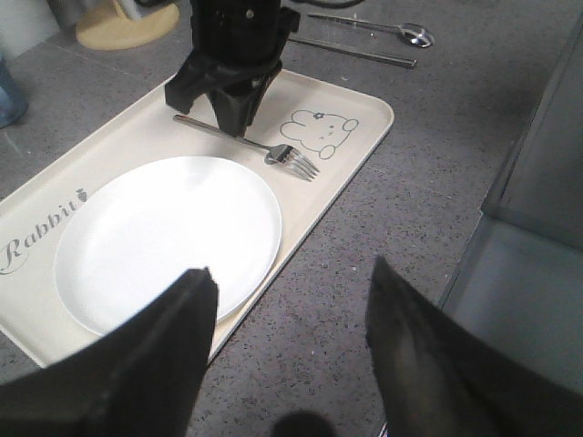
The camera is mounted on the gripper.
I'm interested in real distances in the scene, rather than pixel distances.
**How far off is the spot at pixel x=74, y=25 from the spot at pixel x=365, y=77? Round it.**
~18 inches

**How much more remote from the camera is the spot at pixel x=21, y=55 than the spot at pixel x=310, y=368? Round it.**
~13 inches

**Is the spot at pixel x=436, y=372 or the spot at pixel x=365, y=77 the nearer one?**
The spot at pixel x=436, y=372

**How much distance separates the camera from the spot at pixel x=364, y=56? Round it.**
~22 inches

